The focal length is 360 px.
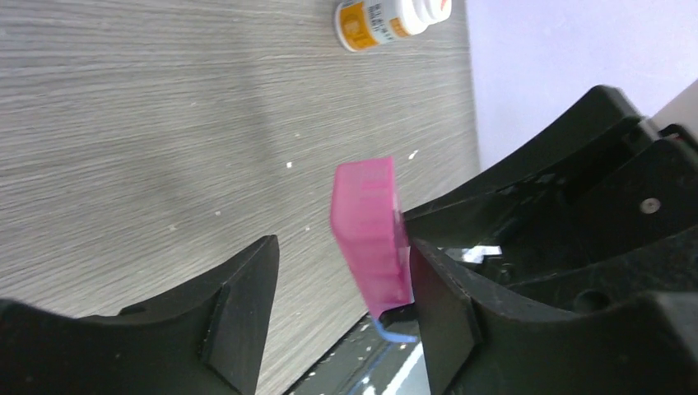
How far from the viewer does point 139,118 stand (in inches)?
8.52

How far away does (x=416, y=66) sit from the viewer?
0.505m

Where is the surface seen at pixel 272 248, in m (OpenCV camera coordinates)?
(-0.029, 0.019, 0.134)

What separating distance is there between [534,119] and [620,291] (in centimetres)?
64.6

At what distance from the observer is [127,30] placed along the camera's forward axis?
0.210 meters

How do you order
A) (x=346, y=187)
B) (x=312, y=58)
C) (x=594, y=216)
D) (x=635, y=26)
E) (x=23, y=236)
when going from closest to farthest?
1. (x=346, y=187)
2. (x=594, y=216)
3. (x=23, y=236)
4. (x=312, y=58)
5. (x=635, y=26)

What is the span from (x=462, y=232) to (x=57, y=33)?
0.771ft

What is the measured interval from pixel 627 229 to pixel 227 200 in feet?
0.780

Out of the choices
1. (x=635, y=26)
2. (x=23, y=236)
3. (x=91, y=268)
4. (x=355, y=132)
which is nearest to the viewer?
(x=23, y=236)

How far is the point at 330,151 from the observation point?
0.359 metres

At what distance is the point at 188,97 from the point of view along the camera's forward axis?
241 mm

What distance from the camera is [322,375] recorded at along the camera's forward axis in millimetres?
351

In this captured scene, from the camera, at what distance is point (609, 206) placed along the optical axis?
14.4cm

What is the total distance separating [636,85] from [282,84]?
1.971 feet

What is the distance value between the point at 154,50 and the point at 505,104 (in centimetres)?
64.7

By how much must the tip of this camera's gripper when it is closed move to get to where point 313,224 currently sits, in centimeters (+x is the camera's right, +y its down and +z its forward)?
(-3.1, 0.6, 19.1)

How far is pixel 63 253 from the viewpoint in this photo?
0.614ft

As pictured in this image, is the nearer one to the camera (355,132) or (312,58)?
(312,58)

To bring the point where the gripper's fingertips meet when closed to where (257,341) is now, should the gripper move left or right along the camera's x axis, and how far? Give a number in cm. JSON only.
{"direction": "left", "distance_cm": 2.6}

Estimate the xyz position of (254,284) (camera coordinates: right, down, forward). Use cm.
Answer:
(-2.9, 2.7, 11.0)

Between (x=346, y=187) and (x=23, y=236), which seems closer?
(x=346, y=187)

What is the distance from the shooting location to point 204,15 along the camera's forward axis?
24.9cm

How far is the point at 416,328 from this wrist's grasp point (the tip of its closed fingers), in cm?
5.0

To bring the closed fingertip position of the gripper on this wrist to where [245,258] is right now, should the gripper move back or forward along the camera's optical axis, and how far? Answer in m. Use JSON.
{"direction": "back", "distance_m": 0.039}

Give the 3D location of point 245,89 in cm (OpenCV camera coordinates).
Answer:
(-8.1, -8.5, 27.7)

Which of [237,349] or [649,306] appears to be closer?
[649,306]

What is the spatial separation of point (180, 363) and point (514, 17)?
29.84 inches
